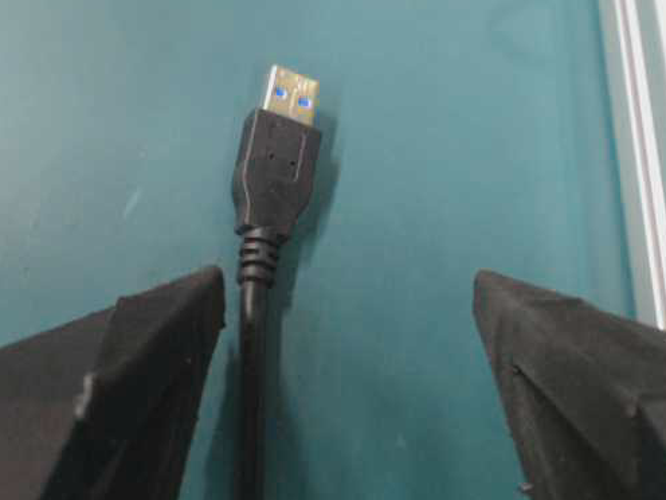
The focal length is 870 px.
<question>Roughly how far is the surface at column 171, row 155 from the surface at column 461, row 165 in the actual scene, in centimetres?</question>
<answer>Roughly 6.8 centimeters in a straight line.</answer>
<question>If you measured straight from the surface at column 422, row 81 to the surface at column 410, row 305 with a ruler, what would you get, in centimetres?</question>
<answer>Straight line: 6.1 centimeters.</answer>
<question>What depth would a depth sensor at the camera report for the surface at column 422, row 81, in centimetres?</question>
<answer>21.8 centimeters from the camera.</answer>
